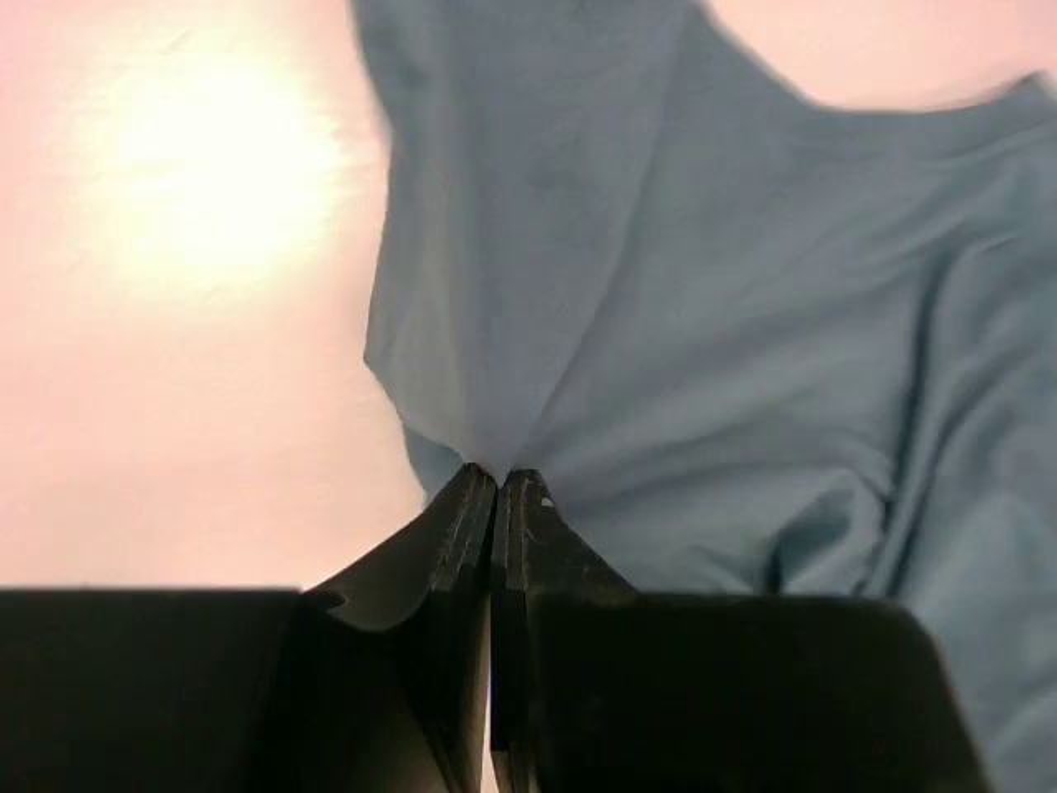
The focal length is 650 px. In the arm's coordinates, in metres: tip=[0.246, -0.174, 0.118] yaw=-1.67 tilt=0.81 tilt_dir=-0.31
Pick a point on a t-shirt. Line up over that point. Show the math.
T-shirt: at (710, 298)
Going straight down, the gripper lands at: (454, 430)
Gap right in the picture: about 0.100 m
Gap up in the picture: about 0.050 m
Picture right, in the arm's axes = (cos(yaw), sin(yaw)) = (cos(-1.67), sin(-1.67)) = (-0.099, -0.995)
Picture up, in the arm's axes = (-sin(yaw), cos(yaw)) = (0.995, -0.099)
Move = gap right * picture right + gap up * picture up = 0.100 * (-0.099, -0.995) + 0.050 * (0.995, -0.099) = (0.040, -0.104) m
New position = tip + move = (0.246, -0.174) + (0.040, -0.104) = (0.286, -0.278) m
Distance to move = sqrt(0.040^2 + (-0.104)^2) = 0.111 m
Lined up already (within 0.02 m)? 0.111 >= 0.02, so no
